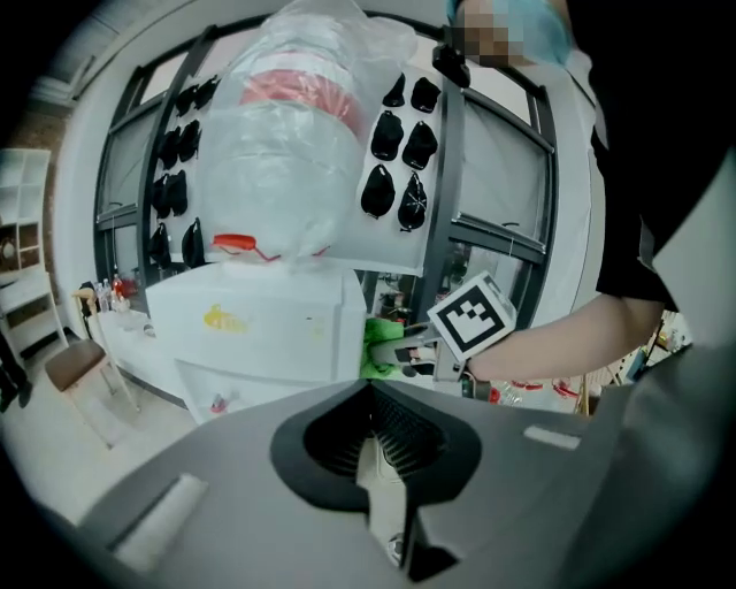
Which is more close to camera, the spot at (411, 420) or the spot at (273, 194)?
spot at (411, 420)
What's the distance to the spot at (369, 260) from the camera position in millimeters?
841
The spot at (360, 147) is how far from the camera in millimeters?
230
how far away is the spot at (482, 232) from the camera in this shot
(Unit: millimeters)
779
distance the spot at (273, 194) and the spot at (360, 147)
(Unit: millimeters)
171
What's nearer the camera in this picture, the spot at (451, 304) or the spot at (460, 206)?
spot at (451, 304)
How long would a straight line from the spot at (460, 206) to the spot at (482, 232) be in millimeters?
183
